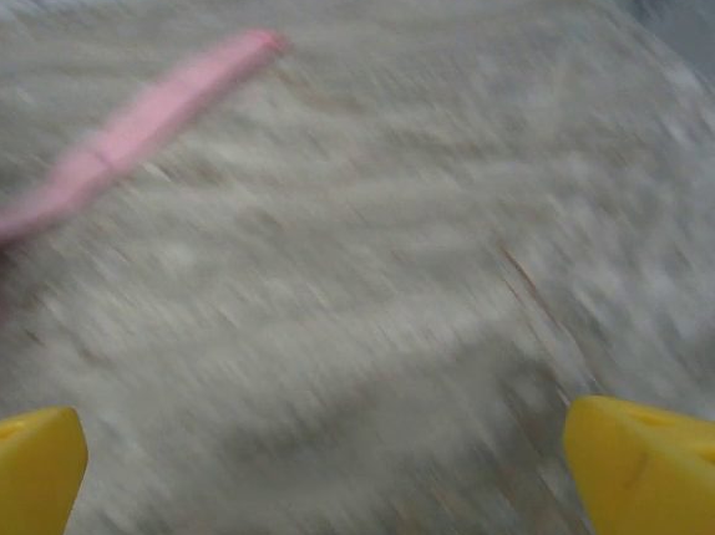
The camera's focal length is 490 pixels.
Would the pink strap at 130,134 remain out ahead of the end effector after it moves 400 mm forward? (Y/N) N
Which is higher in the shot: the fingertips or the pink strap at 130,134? the pink strap at 130,134
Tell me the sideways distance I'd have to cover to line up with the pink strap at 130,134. left by 3.9 in
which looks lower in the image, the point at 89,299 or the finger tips the finger tips
